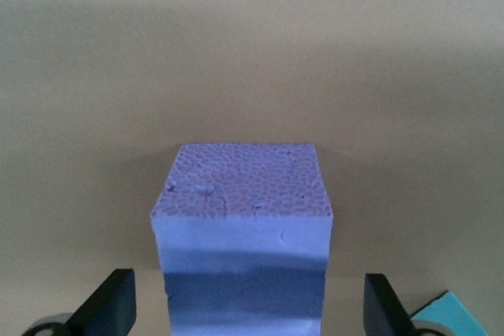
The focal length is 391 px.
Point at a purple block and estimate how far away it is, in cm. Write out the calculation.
Pixel: (242, 243)
Endpoints: (156, 245), (330, 242)
Size in the image = √((330 − 156)² + (245 − 242)²) = 174 px
Physical size ≈ 5.8 cm
Depth = focal length × physical size / size in the image = 391 × 5.8 / 174 = 13.0 cm
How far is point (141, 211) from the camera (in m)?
0.193
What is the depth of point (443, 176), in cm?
18.9
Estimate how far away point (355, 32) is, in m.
0.158
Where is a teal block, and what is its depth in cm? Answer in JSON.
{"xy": [450, 316], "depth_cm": 22.3}
